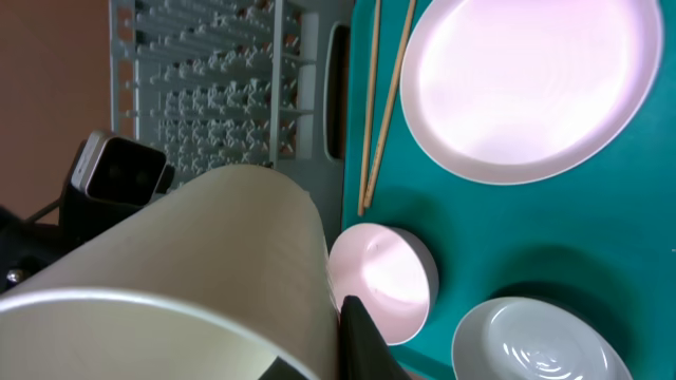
How far off is the spot at pixel (x=561, y=183) from whoever took this picture?
[A] 107.4cm
[B] 26.9cm
[C] 214.6cm
[D] 53.7cm
[B] 26.9cm
What is the true 3D distance from the spot at pixel (x=582, y=194) to the spot at pixel (x=397, y=241)?
[A] 17.0cm
[B] 26.8cm
[C] 42.5cm
[A] 17.0cm
how far is it the spot at pixel (x=387, y=148) to the spot at pixel (x=246, y=29)
[A] 9.2cm
[B] 26.6cm
[C] 15.7cm
[D] 5.4cm
[B] 26.6cm
Between the spot at pixel (x=173, y=156) and the spot at pixel (x=397, y=241), what's closest to the camera?
[A] the spot at pixel (x=397, y=241)
[B] the spot at pixel (x=173, y=156)
[A] the spot at pixel (x=397, y=241)
What's the camera depth reading for the spot at pixel (x=142, y=249)?
[A] 6.1cm
[B] 3.4cm
[A] 6.1cm
From where this photo was taken, how far away is the spot at pixel (x=387, y=148)?
[A] 37.1cm
[B] 63.3cm
[C] 21.7cm
[A] 37.1cm
Between the spot at pixel (x=582, y=194) and the spot at pixel (x=246, y=29), what's closest to the camera?
[A] the spot at pixel (x=246, y=29)
[B] the spot at pixel (x=582, y=194)
[B] the spot at pixel (x=582, y=194)
